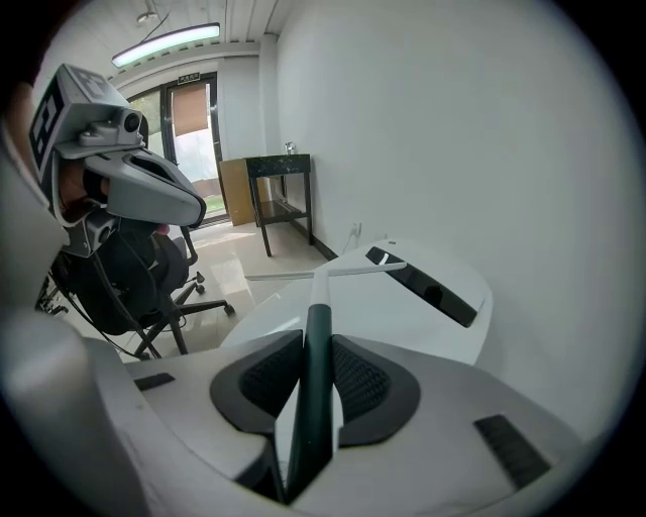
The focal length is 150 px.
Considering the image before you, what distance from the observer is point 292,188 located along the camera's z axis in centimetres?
165.0

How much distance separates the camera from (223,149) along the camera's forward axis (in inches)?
67.10

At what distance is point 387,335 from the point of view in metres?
0.23

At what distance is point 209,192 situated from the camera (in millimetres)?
2188

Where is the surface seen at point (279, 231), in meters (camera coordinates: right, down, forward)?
(-0.573, -0.335, 1.926)

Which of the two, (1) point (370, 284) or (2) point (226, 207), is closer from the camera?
(1) point (370, 284)

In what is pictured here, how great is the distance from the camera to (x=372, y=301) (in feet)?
0.94

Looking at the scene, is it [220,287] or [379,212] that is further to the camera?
[220,287]

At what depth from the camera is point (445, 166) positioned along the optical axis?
1.184 feet

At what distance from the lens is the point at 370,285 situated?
0.32m

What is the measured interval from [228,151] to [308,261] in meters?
2.04

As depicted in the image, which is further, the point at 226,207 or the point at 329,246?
the point at 226,207

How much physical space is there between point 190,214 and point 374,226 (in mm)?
751

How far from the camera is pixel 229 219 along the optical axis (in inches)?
97.63

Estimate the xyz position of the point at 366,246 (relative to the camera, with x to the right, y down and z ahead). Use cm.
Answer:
(13.3, -3.2, 45.3)

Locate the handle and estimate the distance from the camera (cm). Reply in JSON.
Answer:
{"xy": [319, 322], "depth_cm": 11.1}

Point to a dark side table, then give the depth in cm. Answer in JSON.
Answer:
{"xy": [278, 192], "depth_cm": 198.1}

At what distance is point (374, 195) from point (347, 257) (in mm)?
432

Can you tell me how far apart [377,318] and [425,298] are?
10.9 centimetres
